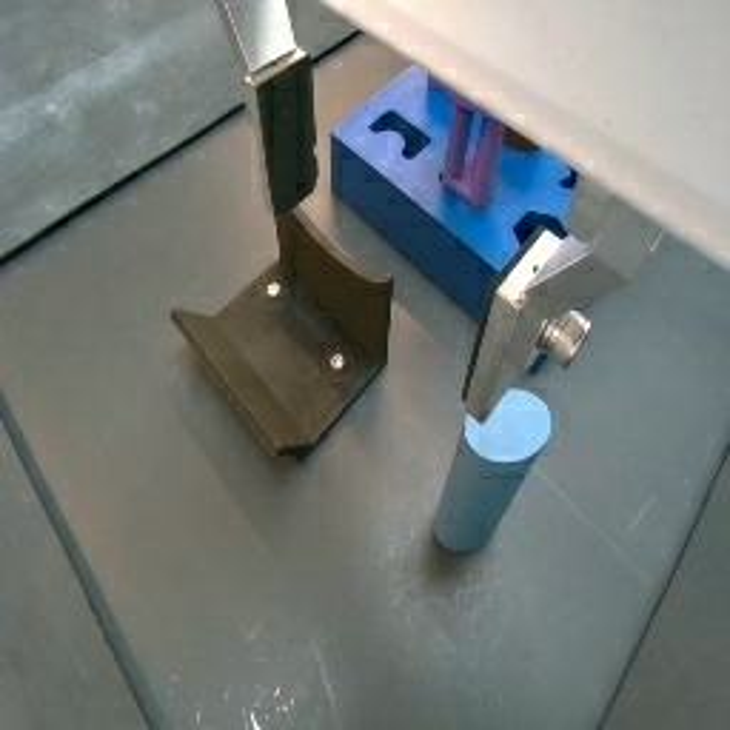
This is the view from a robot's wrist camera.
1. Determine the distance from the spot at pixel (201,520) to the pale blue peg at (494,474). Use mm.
That's roughly 190 mm.
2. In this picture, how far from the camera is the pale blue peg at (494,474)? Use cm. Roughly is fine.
The pale blue peg at (494,474) sits about 21 cm away.
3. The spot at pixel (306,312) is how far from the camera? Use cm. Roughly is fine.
About 36 cm from the camera.
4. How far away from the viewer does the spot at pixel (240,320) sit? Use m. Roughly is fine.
That's 0.35 m.
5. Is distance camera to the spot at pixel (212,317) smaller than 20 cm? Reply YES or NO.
NO
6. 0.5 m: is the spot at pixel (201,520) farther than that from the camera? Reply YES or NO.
NO
